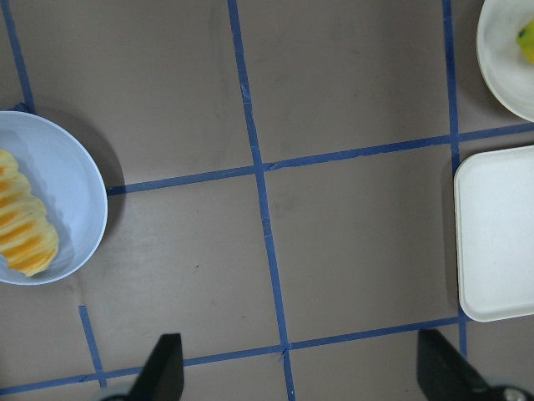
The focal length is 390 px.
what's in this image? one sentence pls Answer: A grey-brown surface marked with blue lines, with pale dishes around the edges and a yellow ridged item on one of them, seen between dark gripper fingers.
Robot self-check: advance 0.13 m in gripper direction; still short of the plate at (70, 193)? Answer: Yes.
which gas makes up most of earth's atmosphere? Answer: Nitrogen
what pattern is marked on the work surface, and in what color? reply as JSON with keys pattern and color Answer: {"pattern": "grid lines", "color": "blue"}
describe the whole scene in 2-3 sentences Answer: The camera looks down at a grey-brown surface divided into a grid by blue lines. A round white plate with a yellow, ridged, bread-like item sits at the left edge, while another round plate with a yellow-green item and a white rounded-corner tray are cut off at the right. Dark, blurry gripper parts show along the bottom.
lateral/vertical alignment correction for the plate at (70, 193) Answer: 0.248 m to the left, 0.033 m up.
